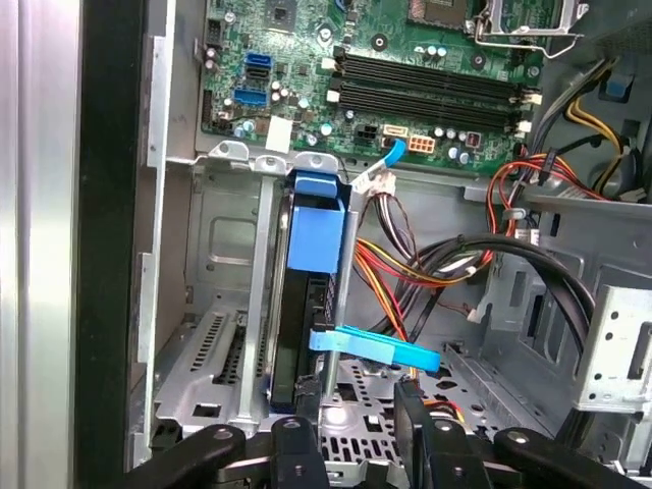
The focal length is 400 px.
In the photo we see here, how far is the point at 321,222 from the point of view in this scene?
0.549 ft

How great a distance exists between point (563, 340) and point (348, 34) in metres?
0.25

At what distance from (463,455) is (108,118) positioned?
0.482 ft

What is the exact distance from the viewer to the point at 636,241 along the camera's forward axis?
8.14 inches

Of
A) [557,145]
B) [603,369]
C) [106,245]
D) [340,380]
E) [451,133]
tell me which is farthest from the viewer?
[557,145]

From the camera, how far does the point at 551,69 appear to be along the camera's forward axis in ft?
1.04

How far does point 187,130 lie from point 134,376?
17.2 centimetres

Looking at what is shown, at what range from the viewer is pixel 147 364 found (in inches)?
6.35

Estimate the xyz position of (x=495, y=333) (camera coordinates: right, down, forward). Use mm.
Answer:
(139, 69, 327)

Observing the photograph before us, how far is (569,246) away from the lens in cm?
25.4

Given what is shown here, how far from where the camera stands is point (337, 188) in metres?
0.17

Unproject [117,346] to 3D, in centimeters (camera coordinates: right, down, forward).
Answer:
(-7.9, 3.7, 15.1)

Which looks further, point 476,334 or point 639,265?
point 476,334

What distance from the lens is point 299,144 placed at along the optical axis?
0.30 m

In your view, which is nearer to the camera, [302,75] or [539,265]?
[539,265]

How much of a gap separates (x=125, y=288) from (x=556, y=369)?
9.92 inches

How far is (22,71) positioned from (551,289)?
26.7 cm

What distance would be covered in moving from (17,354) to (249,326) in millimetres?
84

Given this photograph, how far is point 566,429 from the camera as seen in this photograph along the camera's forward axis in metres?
0.21

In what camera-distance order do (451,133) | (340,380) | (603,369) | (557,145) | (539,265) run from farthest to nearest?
(557,145), (451,133), (340,380), (539,265), (603,369)

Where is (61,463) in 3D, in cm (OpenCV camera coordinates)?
(-10.2, 8.3, 15.5)

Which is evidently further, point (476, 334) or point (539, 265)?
point (476, 334)

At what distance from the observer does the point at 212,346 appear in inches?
10.10
